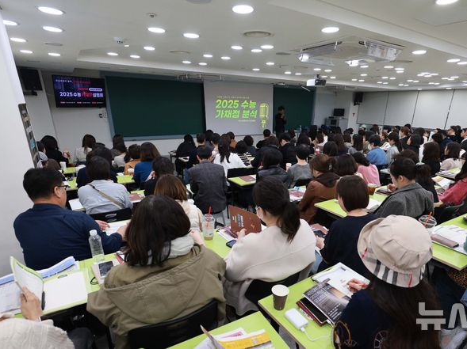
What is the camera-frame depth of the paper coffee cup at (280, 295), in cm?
142.5
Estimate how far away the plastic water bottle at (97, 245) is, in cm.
188.4
